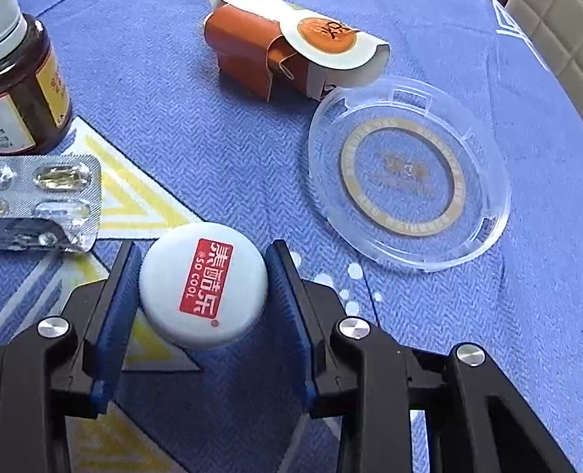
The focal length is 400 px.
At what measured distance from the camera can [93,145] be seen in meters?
0.142

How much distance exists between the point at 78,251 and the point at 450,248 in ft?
0.451

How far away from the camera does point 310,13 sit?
13.9cm

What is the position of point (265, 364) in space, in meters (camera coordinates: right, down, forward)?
(-0.007, 0.041, 0.122)

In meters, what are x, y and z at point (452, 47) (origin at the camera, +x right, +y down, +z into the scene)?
(0.104, -0.107, 0.210)

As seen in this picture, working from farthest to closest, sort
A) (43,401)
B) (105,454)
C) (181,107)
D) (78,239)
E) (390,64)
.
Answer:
(390,64) > (181,107) > (78,239) > (105,454) > (43,401)

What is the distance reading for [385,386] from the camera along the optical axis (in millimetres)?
72

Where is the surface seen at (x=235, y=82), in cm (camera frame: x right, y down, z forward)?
(-2.4, -6.8, 16.7)

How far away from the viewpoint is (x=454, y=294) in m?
0.144

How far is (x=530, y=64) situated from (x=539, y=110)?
0.049 meters

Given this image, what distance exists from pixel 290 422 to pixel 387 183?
96 millimetres

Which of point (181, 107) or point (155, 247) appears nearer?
point (155, 247)

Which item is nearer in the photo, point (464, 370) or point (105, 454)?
point (464, 370)

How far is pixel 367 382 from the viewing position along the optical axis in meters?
0.073

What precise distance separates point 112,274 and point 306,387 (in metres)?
0.058

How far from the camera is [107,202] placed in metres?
0.133

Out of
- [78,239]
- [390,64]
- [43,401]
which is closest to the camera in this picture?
[43,401]

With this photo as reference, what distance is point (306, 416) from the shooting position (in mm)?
118

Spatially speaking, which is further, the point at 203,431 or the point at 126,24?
the point at 126,24

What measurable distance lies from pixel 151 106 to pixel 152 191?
0.042 metres

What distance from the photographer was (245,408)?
116 millimetres

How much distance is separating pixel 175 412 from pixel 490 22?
0.987ft

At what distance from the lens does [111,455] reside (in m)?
0.100
